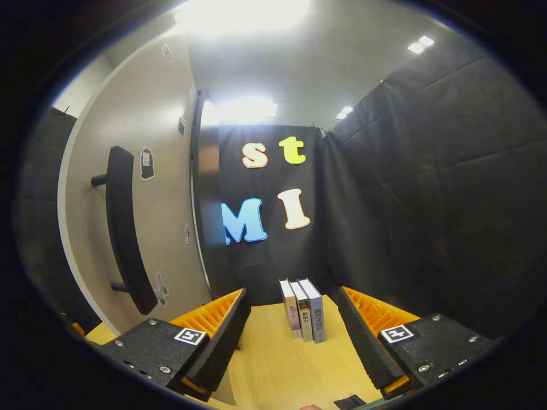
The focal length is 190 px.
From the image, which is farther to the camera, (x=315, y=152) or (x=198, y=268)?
(x=315, y=152)

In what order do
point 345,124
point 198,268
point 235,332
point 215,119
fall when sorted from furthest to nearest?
point 345,124
point 215,119
point 198,268
point 235,332

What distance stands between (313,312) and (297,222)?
61.5 cm

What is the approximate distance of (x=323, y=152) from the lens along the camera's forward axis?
41.23 inches

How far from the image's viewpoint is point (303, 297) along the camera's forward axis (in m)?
0.373

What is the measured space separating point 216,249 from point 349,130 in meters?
0.867

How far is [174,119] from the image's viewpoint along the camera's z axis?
0.853 feet

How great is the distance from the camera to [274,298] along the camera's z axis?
0.822 metres

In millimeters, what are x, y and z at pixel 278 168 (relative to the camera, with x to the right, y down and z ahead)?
(29, -234, 1021)

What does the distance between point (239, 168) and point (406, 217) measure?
0.862 m

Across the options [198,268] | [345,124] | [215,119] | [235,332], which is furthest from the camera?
[345,124]

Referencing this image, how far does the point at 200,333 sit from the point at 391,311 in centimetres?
11.0

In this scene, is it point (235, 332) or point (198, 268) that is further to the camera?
point (198, 268)

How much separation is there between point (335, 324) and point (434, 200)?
0.542m

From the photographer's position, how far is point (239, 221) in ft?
3.040

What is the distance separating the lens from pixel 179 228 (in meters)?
0.289

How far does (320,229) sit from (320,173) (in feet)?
1.220

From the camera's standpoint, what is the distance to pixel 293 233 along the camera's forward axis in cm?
92.1

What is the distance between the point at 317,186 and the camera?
100.1 cm

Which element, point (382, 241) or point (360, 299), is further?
point (382, 241)

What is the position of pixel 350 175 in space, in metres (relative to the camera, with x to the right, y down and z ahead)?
(0.381, -0.173, 0.846)

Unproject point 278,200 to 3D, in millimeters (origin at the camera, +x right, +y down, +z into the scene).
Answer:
(28, -26, 969)

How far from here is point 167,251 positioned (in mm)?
229
